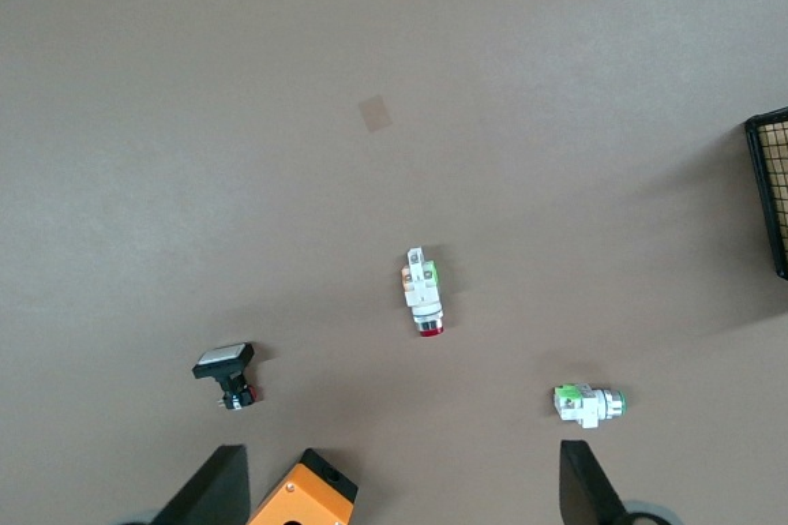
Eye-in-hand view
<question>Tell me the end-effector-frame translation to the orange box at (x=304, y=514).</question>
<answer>Left by 117 mm; down by 208 mm; forward by 310 mm.</answer>
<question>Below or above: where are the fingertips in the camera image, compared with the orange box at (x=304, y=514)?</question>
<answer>Above.</answer>
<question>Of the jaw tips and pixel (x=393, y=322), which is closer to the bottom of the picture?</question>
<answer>The jaw tips.</answer>
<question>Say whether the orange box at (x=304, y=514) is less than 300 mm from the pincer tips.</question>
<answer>No.</answer>
